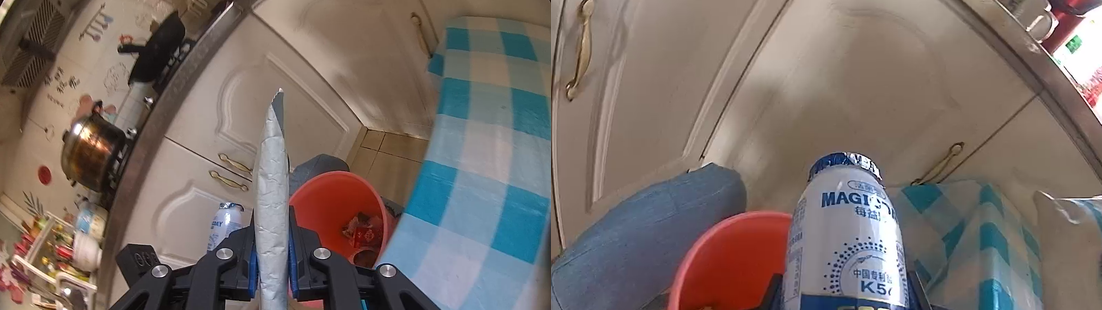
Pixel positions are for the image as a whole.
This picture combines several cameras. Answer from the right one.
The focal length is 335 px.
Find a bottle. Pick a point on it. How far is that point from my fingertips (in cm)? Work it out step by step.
Where the fingertips would meet: pixel (843, 285), depth ≈ 13.1 cm
Bottle: pixel (847, 277), depth ≈ 9.4 cm
Ahead = object depth − fingertip depth = 9.4 − 13.1 = -3.7 cm
Right of the fingertips ≈ 0.1 cm
Down from the fingertips ≈ -1.2 cm
Straight-line distance = √(ahead² + right² + down²) = √((-3.7)² + 0.1² + (-1.2)²) = 3.9 cm
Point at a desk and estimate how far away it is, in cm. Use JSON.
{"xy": [981, 233], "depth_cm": 39.2}
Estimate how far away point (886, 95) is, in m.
0.54
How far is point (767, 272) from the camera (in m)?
0.34
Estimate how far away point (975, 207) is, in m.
0.48
